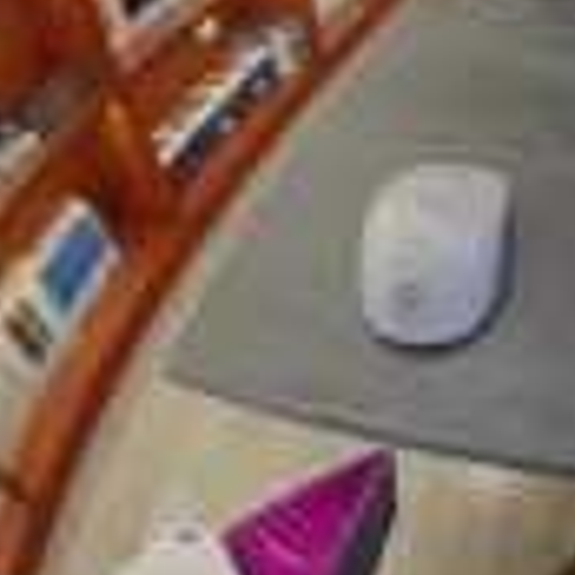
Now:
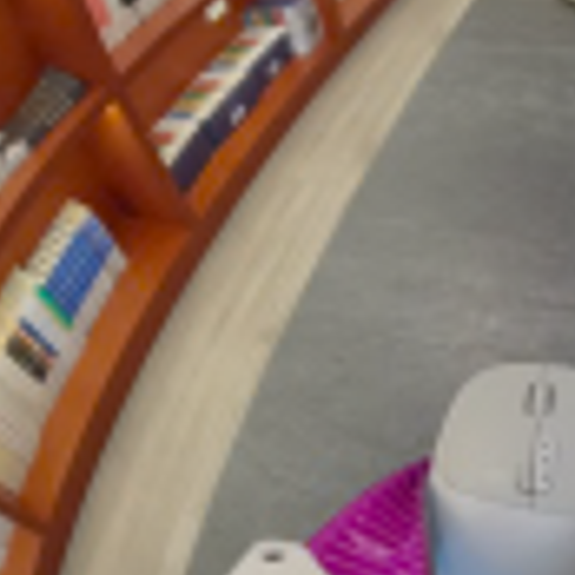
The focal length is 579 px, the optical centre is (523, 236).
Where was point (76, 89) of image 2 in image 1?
[82, 88]
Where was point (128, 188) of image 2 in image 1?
[125, 189]
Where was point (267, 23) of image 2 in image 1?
[254, 44]
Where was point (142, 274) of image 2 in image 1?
[135, 268]
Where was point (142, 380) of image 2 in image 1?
[132, 366]
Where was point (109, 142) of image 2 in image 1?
[110, 142]
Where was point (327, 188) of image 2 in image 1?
hidden
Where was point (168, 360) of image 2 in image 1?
[158, 347]
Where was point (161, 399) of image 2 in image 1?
[150, 383]
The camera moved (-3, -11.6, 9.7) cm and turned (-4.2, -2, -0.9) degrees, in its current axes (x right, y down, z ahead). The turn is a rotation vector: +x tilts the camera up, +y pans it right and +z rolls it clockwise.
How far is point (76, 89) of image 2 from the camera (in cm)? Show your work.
Same point in image 1: (82, 88)
Lens distortion: too large to triangulate
Estimated depth ≈ 86.8 cm
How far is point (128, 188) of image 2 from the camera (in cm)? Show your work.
Same point in image 1: (125, 189)
Lens distortion: too large to triangulate
Estimated depth ≈ 117.6 cm
